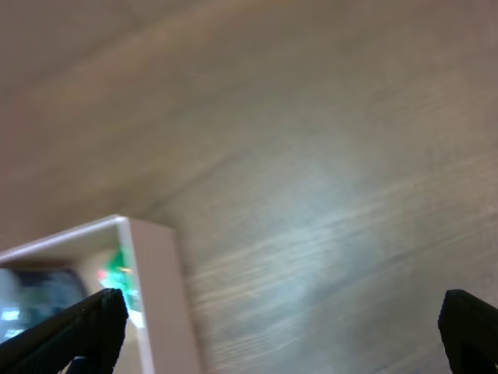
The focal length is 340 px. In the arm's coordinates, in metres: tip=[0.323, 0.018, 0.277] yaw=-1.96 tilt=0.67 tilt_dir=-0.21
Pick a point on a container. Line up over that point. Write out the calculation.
Container: pixel (160, 281)
Spot straight below the gripper: (315, 276)
Error right in the image ≈ -0.157 m
Error up in the image ≈ -0.005 m
Image right, in the arm's axes = (cos(yaw), sin(yaw)) = (cos(-1.96), sin(-1.96)) = (-0.379, -0.925)
Image up, in the arm's axes = (-sin(yaw), cos(yaw)) = (0.925, -0.379)
Move = error right × image right + error up × image up = -0.157 × (-0.379, -0.925) + (-0.005) × (0.925, -0.379) = (0.055, 0.147) m
Target = tip + move = (0.323, 0.018) + (0.055, 0.147) = (0.378, 0.165) m
Length of the move = √(0.055² + 0.147²) = 0.157 m
Already lined up (within 0.02 m)? 0.157 ≥ 0.02, so no
